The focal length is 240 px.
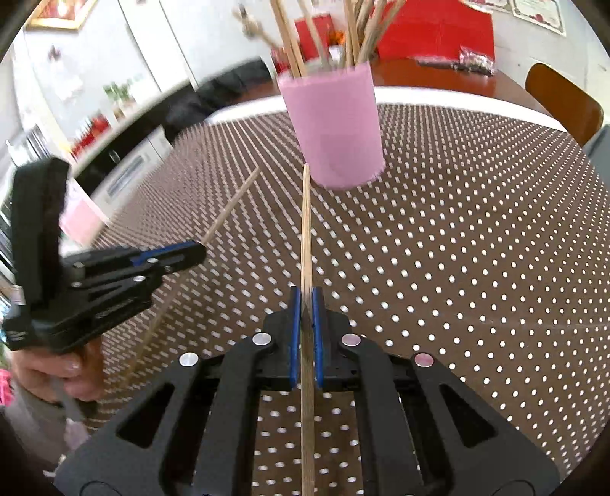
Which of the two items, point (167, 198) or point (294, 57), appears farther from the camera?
point (167, 198)

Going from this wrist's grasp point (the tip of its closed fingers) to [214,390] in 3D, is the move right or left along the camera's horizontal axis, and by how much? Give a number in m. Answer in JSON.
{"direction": "left", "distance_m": 0.033}

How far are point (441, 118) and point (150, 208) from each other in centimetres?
45.2

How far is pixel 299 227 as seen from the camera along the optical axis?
0.199m

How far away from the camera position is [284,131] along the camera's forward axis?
33.4cm

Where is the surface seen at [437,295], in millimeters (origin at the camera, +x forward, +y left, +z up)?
(130, -84, -38)

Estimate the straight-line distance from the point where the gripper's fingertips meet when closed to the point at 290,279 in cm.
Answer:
4.2

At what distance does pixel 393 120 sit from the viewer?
27.4 centimetres

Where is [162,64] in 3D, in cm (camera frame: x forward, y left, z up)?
(99.3, 92.0, 110.6)

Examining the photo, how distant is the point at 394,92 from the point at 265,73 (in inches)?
24.16

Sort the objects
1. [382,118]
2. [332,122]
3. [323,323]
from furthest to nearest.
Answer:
1. [382,118]
2. [332,122]
3. [323,323]

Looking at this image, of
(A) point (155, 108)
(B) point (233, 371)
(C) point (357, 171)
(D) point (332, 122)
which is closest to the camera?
(B) point (233, 371)

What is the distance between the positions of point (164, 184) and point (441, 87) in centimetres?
54.9

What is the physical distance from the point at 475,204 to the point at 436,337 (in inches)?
4.69

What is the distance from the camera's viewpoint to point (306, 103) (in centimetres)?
15.7

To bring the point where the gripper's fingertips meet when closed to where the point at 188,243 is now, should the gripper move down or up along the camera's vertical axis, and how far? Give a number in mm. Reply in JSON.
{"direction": "up", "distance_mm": 31}

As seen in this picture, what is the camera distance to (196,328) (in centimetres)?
16.3

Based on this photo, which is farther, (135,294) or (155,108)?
(155,108)

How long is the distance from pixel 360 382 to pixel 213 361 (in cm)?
5.1

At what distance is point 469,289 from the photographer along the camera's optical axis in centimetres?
12.5

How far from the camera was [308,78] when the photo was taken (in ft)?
0.458

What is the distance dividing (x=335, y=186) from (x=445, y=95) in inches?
11.99

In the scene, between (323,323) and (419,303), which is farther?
(419,303)

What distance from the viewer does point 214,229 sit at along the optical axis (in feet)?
0.757

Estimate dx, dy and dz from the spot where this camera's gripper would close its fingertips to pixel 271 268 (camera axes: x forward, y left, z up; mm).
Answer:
(51, 28, 13)

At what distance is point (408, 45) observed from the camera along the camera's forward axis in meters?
0.504

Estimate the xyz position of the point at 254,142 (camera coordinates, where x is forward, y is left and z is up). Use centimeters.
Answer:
(33.6, 7.8, 14.4)
